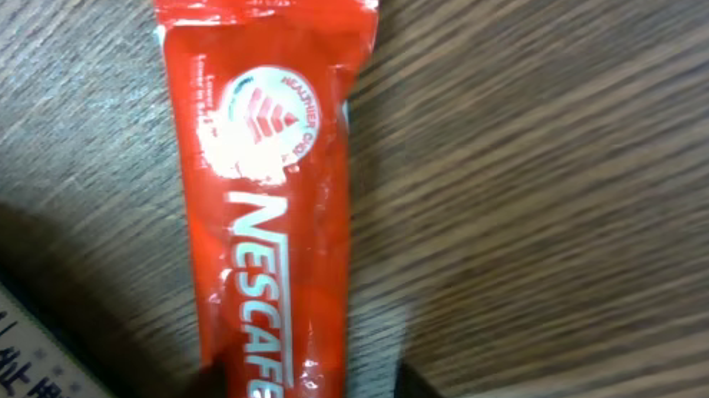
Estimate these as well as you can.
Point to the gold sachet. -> Not in frame
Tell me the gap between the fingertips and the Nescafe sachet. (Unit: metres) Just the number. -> 0.04
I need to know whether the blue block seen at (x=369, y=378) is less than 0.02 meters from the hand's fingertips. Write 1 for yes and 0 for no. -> No blue block visible
